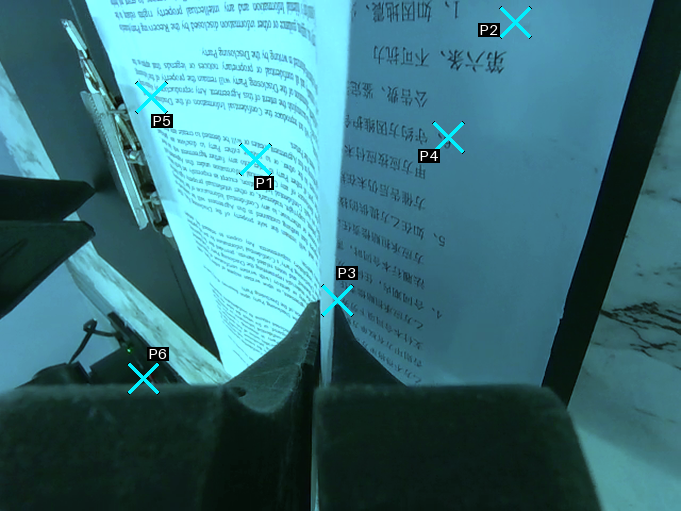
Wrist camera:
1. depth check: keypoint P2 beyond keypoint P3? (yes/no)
No
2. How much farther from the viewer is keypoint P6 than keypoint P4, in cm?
Roughly 48.3 cm.
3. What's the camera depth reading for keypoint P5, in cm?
About 18.6 cm.
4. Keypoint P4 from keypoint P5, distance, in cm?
Close to 14.9 cm.
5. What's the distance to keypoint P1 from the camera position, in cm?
15.9 cm.
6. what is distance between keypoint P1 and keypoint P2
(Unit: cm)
Approximately 10.6 cm.
